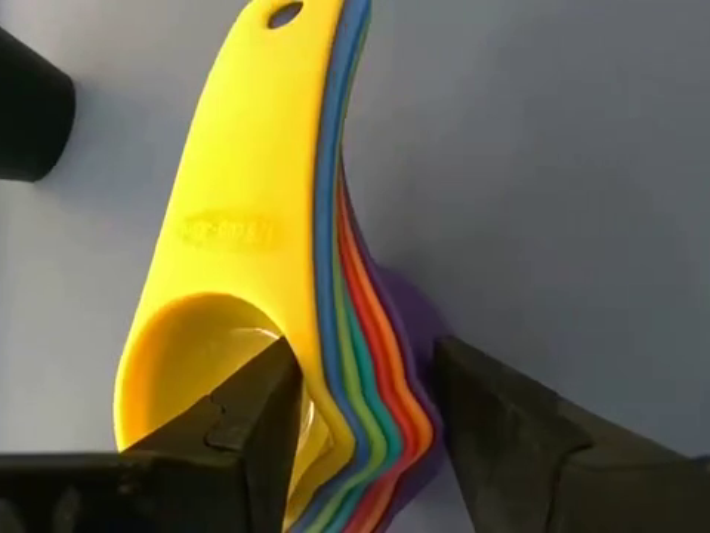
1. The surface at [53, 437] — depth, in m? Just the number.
0.254
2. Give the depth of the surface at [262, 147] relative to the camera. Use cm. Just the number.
10.2
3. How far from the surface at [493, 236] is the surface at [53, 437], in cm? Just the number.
25.7
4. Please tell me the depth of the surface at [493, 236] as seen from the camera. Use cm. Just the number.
14.8
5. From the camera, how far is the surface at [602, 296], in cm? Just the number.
13.0
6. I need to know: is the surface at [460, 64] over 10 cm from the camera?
yes
